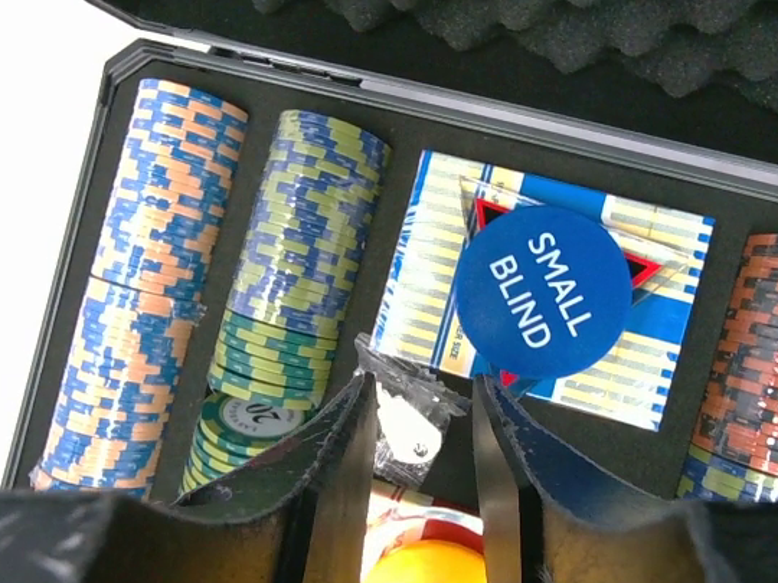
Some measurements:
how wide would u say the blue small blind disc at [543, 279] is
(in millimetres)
The blue small blind disc at [543, 279]: about 48 mm.

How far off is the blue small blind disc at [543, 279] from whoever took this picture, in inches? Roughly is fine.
Close to 6 in.

